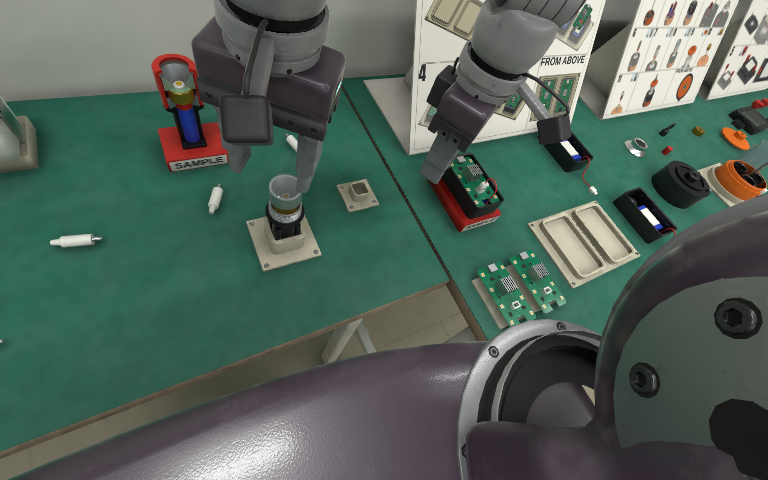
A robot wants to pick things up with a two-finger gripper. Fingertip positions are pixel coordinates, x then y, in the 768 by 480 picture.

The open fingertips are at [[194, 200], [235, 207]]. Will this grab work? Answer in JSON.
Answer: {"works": true}

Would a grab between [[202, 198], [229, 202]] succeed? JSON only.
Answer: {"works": true}

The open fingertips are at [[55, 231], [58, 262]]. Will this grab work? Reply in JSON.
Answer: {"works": true}

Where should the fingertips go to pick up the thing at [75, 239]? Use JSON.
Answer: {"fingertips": [[78, 231], [78, 256]]}

